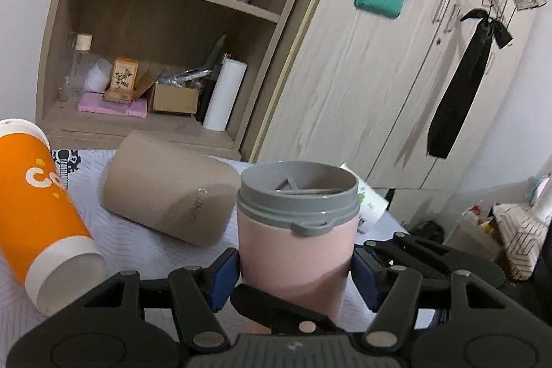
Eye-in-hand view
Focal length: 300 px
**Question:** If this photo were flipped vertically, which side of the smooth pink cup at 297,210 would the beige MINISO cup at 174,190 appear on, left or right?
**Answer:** left

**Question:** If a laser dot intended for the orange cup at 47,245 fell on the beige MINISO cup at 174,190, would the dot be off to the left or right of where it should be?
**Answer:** right

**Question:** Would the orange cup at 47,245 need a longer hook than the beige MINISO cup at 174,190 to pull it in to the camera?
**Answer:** no

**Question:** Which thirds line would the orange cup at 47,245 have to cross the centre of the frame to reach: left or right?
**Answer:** right

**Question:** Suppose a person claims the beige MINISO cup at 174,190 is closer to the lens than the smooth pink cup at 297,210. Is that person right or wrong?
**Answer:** wrong

